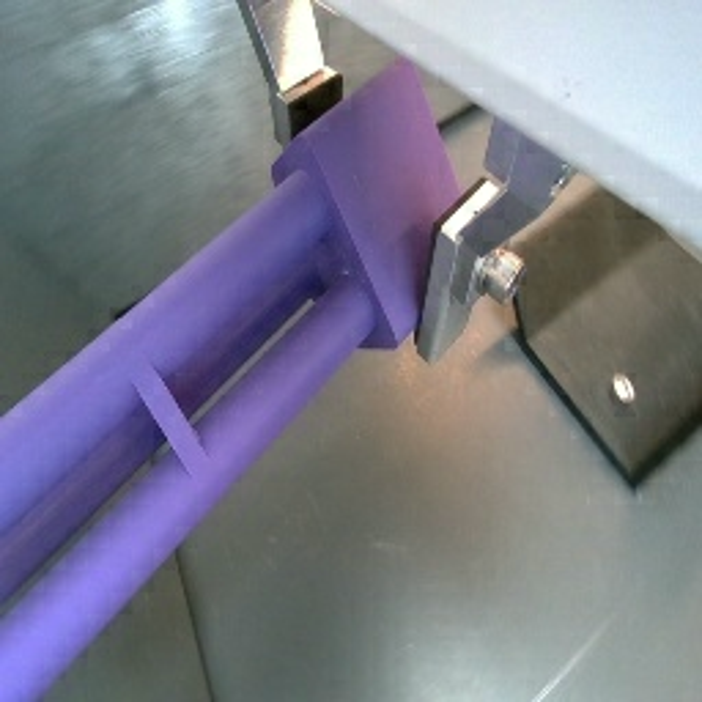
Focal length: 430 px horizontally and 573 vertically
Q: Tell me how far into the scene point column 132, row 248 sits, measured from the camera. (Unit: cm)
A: 26.8 cm
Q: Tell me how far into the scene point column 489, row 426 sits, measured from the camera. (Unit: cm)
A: 23.1 cm
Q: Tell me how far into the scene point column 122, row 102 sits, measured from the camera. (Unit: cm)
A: 25.8 cm
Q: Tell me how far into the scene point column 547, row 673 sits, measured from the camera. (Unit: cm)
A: 18.2 cm
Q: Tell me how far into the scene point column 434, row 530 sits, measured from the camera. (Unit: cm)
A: 21.0 cm
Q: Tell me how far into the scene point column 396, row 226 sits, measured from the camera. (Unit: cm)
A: 13.6 cm
